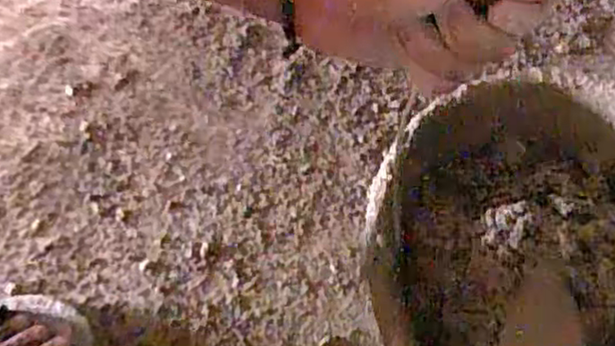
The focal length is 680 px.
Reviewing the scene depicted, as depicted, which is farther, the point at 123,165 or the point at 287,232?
the point at 123,165

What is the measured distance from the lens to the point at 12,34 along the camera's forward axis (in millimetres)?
814

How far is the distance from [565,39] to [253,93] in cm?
32.5

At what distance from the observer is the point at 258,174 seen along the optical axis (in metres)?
0.648

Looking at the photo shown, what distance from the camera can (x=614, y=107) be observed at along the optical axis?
435 mm

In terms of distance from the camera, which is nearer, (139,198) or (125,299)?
(125,299)

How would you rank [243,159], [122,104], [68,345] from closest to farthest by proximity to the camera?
1. [68,345]
2. [243,159]
3. [122,104]

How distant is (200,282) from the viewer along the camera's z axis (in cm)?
60.0

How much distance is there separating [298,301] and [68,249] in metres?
0.216

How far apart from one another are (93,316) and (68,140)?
0.208m

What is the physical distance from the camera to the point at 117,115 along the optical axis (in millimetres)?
720

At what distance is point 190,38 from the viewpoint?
0.761m

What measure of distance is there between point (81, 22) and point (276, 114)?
26.8cm

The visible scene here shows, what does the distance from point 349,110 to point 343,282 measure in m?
0.184

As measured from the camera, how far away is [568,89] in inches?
17.68

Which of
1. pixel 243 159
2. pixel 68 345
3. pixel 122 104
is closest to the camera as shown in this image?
pixel 68 345

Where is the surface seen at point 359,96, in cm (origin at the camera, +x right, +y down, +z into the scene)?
(5.4, -7.7, 68.0)

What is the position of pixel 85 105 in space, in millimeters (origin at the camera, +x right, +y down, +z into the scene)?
(-219, -68, 737)

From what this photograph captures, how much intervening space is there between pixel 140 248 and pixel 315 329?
179 mm

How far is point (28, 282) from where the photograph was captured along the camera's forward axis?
2.089 ft

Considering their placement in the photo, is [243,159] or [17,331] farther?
[243,159]

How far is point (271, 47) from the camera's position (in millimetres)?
734

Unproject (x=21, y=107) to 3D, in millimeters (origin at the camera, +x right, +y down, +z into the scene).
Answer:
(-284, -66, 753)
